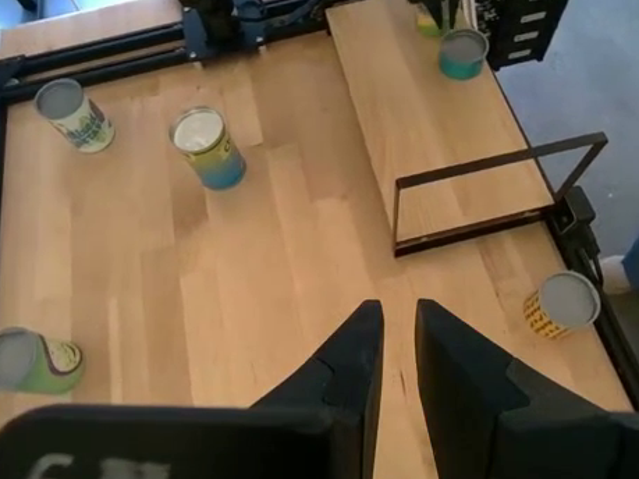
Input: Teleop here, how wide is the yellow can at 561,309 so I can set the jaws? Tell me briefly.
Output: My estimate is 7.8cm.
